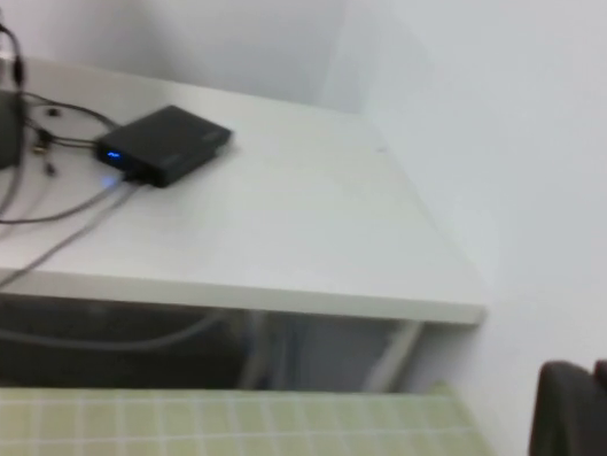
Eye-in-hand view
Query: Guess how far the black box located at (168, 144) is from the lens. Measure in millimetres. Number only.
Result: 1000
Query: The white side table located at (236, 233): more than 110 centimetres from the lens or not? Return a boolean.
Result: false
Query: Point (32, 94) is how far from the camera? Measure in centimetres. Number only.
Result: 107.5
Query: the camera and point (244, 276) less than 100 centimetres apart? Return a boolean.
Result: true
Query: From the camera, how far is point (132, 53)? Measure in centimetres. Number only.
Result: 149.6
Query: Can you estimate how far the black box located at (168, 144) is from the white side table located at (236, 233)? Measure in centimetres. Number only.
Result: 18.8
